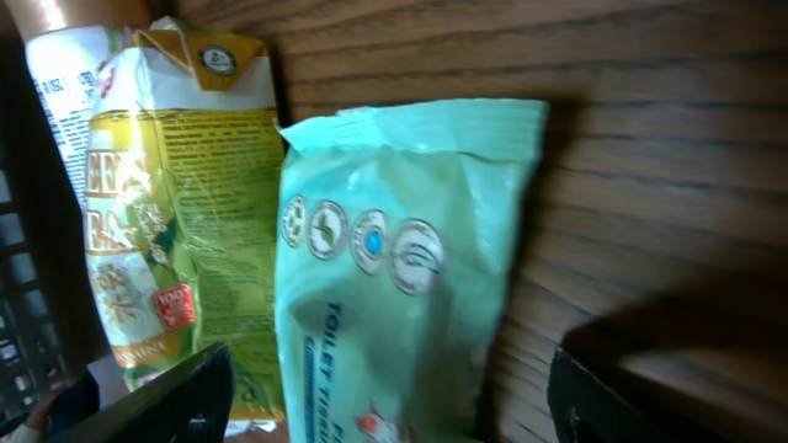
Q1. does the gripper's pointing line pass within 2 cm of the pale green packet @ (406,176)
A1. no

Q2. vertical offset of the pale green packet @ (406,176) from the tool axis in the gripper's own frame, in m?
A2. up: 0.043 m

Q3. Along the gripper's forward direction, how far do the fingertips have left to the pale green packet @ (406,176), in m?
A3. 0.012 m

